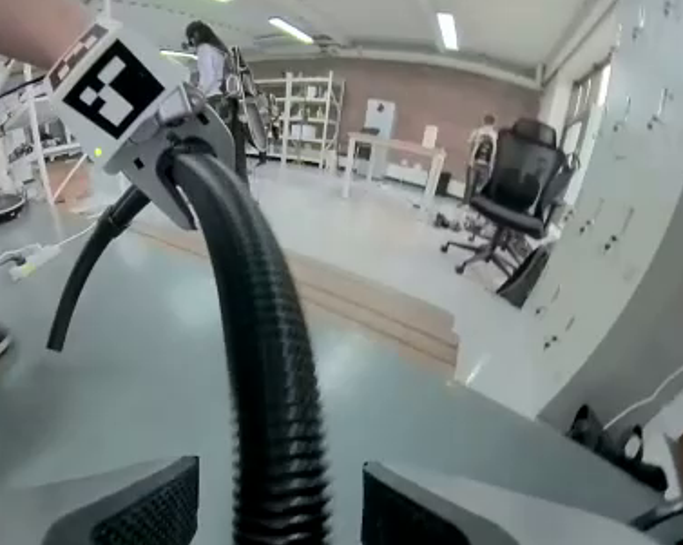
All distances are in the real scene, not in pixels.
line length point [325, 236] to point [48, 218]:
1.81 m
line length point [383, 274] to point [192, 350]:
1.40 m
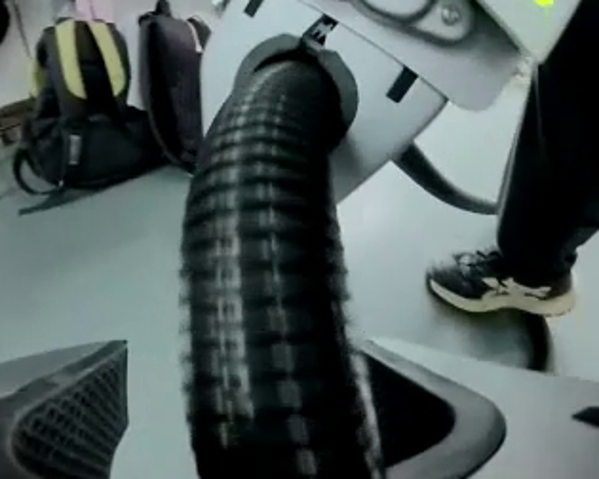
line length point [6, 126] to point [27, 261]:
0.76 m
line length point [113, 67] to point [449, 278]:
0.87 m
